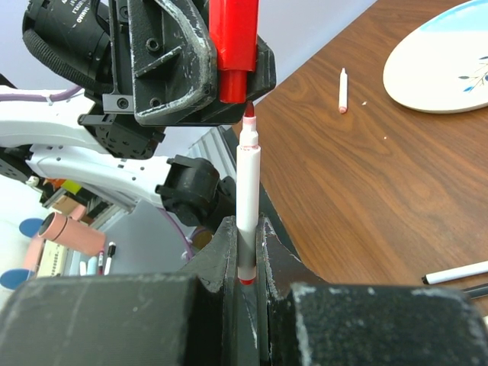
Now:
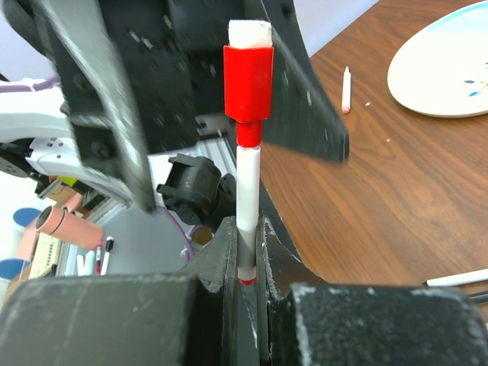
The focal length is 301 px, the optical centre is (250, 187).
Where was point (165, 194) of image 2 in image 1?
[163, 194]
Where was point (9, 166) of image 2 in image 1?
[10, 169]
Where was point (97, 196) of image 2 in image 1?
[100, 203]
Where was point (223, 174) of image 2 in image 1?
[222, 177]
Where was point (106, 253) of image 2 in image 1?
[108, 259]
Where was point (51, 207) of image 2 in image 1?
[54, 214]
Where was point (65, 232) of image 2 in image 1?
[68, 239]
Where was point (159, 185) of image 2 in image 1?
[158, 186]
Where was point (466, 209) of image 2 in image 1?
[464, 202]
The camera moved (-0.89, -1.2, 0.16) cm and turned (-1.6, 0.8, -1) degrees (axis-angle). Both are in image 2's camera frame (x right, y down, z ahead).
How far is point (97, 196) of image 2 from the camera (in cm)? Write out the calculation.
Match in image 1: (100, 203)
Lens distortion: small
With the camera's turn undone = (100, 203) rotated by (1.6, -0.8, 1) degrees = (95, 192)
Disparity in y = 192 - 196 = -4 px, too small to triangulate
Depth ≈ 101.0 cm
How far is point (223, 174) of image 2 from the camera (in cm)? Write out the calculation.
Match in image 1: (222, 177)
Lens distortion: small
With the camera's turn undone = (222, 177) rotated by (1.6, -0.8, 1) degrees = (218, 168)
Disparity in y = 168 - 174 = -6 px, too small to triangulate
Depth ≈ 60.8 cm
